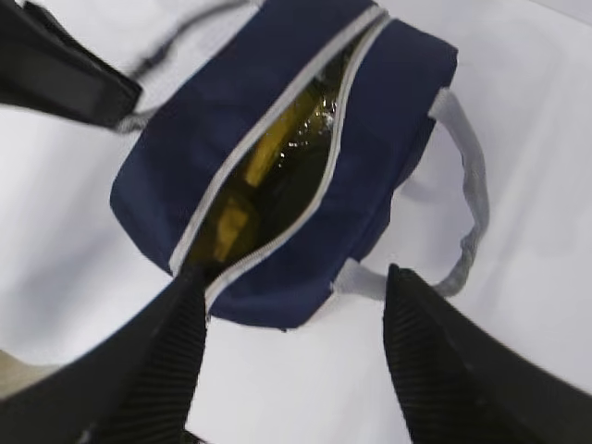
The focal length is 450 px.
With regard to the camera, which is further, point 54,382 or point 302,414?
point 302,414

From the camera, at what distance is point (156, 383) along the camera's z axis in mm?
83

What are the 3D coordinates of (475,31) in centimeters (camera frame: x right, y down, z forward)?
(20.0, -19.6, 51.6)

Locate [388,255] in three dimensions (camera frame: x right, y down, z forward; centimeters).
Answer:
(9.1, 5.1, 45.8)

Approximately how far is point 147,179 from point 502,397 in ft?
0.780

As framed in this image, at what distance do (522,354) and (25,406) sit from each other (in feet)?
1.501

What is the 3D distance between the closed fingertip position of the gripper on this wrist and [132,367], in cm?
5.3

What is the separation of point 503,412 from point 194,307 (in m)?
0.069

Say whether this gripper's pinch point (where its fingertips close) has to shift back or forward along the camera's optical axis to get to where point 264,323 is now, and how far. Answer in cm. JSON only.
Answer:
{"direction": "forward", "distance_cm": 14.5}

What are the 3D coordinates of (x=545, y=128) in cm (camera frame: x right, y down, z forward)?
(26.1, -8.2, 48.4)

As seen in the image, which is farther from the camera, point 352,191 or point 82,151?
point 82,151

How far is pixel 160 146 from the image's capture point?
0.270 metres

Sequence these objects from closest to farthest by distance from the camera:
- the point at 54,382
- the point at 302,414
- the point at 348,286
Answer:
the point at 54,382 → the point at 348,286 → the point at 302,414

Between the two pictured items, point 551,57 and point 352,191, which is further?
point 551,57

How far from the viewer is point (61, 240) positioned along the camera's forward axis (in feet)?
1.534

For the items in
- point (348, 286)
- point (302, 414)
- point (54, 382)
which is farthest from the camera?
point (302, 414)

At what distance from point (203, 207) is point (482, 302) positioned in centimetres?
31.1

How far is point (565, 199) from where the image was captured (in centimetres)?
46.5

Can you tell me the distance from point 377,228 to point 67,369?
0.689 ft

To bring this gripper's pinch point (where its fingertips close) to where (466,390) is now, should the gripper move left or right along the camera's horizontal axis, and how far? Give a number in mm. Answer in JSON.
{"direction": "right", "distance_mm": 27}

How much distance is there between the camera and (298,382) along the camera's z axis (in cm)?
43.0

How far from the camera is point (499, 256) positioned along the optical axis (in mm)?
454

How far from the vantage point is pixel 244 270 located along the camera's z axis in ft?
0.889

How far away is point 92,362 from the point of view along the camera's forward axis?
0.077 m

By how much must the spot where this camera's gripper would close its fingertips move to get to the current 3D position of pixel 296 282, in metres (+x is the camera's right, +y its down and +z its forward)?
(0.000, 0.017, 0.130)

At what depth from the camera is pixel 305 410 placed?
16.70 inches

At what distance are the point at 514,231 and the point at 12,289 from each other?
50.7cm
